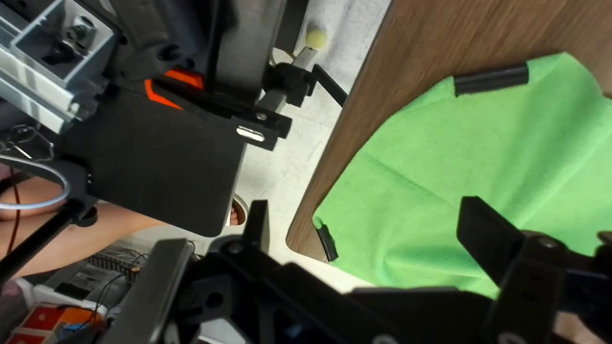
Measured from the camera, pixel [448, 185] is 323 mm away.
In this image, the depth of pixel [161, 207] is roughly 351 mm.
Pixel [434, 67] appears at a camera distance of 272 mm.
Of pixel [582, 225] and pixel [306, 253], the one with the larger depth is pixel [306, 253].
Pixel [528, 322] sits 74 mm from the camera.
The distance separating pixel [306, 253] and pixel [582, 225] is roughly 268 mm.
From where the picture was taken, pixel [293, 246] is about 402 mm away.
